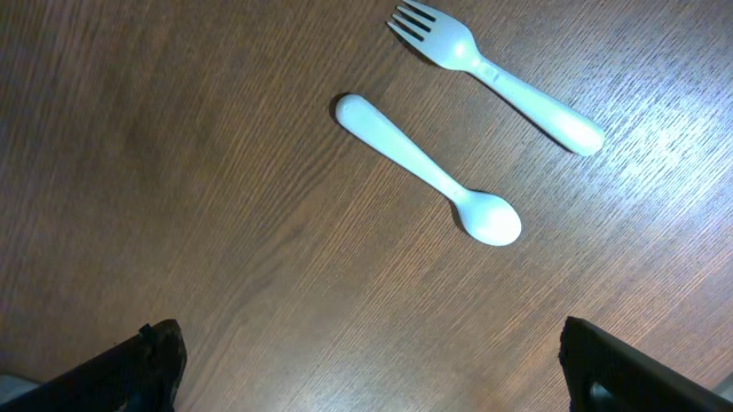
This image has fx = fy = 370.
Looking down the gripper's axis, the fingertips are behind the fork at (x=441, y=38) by 17.0 centimetres.
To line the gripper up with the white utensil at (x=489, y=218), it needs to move 8.7 centimetres right.
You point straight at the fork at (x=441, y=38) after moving 4.5 centimetres right and 7.0 centimetres up.
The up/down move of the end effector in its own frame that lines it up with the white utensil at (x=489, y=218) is 4.5 centimetres down.
